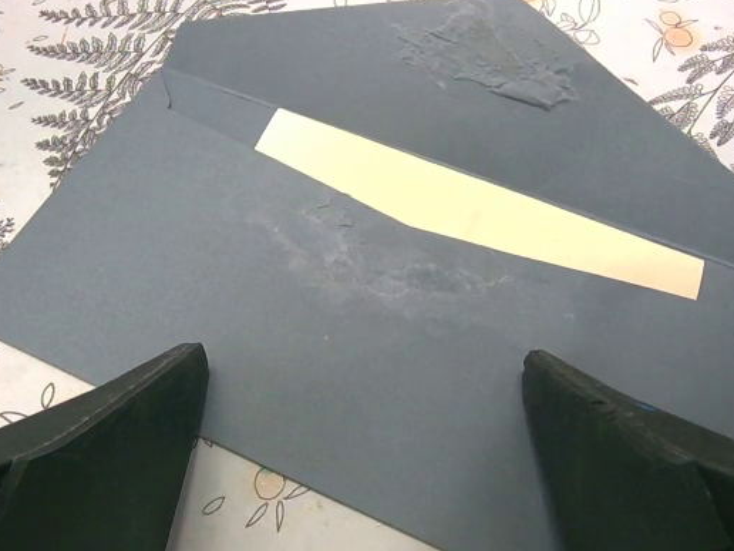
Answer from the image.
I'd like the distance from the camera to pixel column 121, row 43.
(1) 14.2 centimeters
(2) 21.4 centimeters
(2) 21.4 centimeters
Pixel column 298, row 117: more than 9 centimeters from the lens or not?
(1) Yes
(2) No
(1) Yes
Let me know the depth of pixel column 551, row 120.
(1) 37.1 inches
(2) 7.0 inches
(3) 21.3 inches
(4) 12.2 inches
(2) 7.0 inches
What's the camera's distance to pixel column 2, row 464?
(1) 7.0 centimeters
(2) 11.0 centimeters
(1) 7.0 centimeters
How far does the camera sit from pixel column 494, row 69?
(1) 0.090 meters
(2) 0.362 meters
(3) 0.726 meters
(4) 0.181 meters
(4) 0.181 meters
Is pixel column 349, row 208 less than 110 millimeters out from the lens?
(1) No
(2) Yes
(1) No
